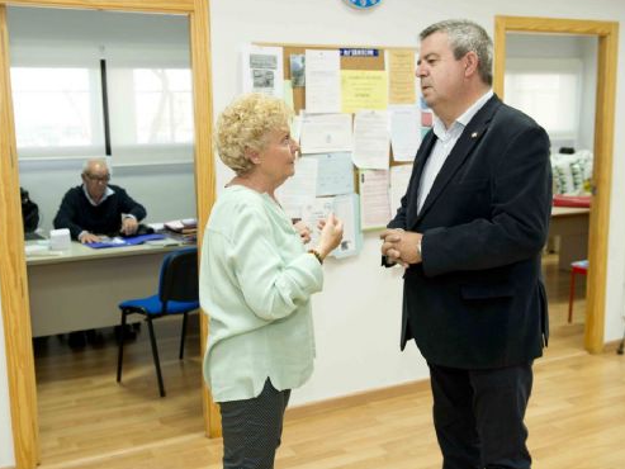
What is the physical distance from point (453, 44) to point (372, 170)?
5.29 ft

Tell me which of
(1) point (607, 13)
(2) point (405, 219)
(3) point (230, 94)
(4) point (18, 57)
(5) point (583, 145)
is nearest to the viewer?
(2) point (405, 219)

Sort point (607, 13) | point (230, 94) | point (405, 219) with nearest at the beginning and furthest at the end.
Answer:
point (405, 219)
point (230, 94)
point (607, 13)

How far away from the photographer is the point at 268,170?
1747mm

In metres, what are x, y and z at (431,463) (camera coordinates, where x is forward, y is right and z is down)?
(2.93, 0.52, 0.99)

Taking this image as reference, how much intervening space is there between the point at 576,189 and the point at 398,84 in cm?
374

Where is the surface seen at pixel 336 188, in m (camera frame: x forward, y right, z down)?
(3.37, 0.12, -0.23)

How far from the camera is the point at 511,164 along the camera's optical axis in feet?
5.78

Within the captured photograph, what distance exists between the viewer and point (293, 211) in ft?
10.7

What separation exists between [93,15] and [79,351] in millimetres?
3150

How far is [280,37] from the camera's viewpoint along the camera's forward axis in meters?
3.16

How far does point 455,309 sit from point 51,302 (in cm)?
313

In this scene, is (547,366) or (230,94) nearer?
(230,94)

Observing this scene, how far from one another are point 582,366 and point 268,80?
8.56ft

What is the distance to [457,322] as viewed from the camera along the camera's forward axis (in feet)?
6.22

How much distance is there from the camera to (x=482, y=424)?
6.27 ft

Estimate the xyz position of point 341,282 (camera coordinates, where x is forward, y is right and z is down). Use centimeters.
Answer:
(349, 15, 25)

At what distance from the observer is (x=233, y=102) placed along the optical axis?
5.76 ft

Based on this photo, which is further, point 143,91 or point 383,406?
point 143,91

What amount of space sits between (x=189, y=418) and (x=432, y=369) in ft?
5.89

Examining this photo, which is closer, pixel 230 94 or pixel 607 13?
pixel 230 94

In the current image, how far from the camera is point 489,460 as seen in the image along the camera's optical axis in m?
1.91

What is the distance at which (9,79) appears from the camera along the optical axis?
2680 millimetres
